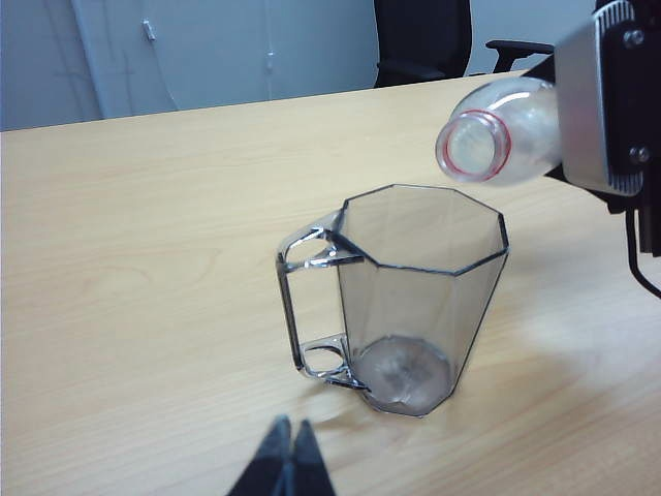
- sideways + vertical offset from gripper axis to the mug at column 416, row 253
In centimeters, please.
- Shift 5.0 centimeters to the right and 4.7 centimeters down.
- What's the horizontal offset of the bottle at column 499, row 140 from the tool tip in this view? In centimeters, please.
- That's 8.1 centimeters to the right.
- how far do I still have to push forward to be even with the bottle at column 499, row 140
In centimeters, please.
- About 15.0 centimeters, forward only.
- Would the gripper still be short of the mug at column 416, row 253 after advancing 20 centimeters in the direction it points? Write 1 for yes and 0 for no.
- 0
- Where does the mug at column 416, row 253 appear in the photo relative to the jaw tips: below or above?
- The mug at column 416, row 253 appears above the jaw tips in the photo.
